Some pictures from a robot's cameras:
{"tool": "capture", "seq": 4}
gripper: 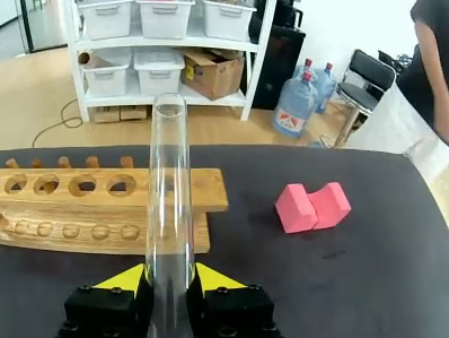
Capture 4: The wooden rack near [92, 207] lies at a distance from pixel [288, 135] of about 6 ft.
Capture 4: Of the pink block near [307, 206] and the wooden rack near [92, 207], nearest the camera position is the wooden rack.
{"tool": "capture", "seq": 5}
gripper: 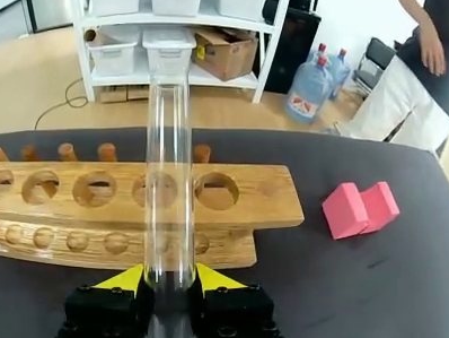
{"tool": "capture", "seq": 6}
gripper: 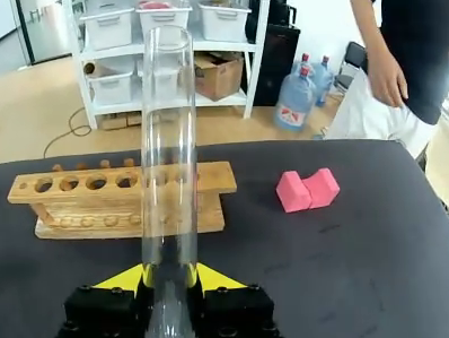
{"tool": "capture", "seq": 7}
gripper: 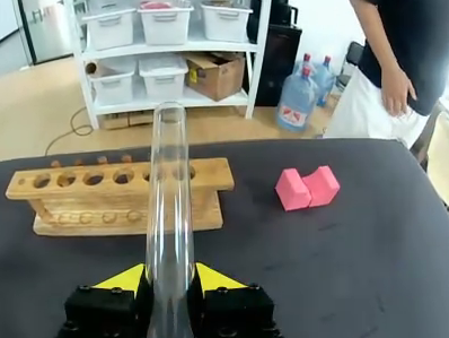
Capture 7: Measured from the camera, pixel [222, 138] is 5 ft away.
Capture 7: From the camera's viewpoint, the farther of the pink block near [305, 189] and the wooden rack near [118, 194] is the pink block.
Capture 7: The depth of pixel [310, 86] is 5 ft.
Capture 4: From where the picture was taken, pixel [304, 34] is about 5 ft away.
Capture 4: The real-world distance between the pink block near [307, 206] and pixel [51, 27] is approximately 12 ft.
